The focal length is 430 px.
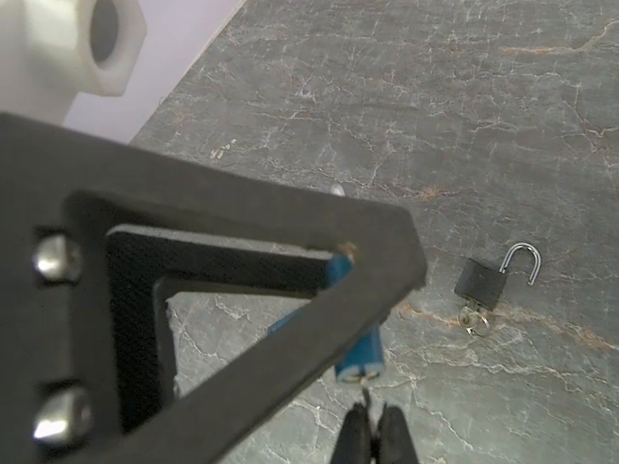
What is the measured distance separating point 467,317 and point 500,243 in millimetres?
64

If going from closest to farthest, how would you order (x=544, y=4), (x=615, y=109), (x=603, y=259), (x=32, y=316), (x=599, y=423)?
(x=32, y=316)
(x=599, y=423)
(x=603, y=259)
(x=615, y=109)
(x=544, y=4)

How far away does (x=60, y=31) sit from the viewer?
113 mm

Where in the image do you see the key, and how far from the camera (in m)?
(476, 321), 0.325 m

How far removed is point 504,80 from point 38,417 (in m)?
0.435

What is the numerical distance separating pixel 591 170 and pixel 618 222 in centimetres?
4.7

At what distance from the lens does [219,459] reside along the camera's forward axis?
0.069 m

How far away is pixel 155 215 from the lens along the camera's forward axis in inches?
3.10

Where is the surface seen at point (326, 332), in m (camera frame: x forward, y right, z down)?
(0.080, 0.004, 0.016)

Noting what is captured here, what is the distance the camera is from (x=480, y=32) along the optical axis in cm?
43.1

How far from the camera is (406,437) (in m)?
0.085

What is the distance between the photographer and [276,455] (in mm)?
364

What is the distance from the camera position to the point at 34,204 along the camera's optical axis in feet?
0.230

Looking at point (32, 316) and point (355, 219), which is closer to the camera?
point (32, 316)

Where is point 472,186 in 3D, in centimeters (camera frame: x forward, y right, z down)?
(37.1, 14.8, -3.8)

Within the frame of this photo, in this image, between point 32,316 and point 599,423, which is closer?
point 32,316

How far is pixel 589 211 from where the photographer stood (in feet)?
1.045
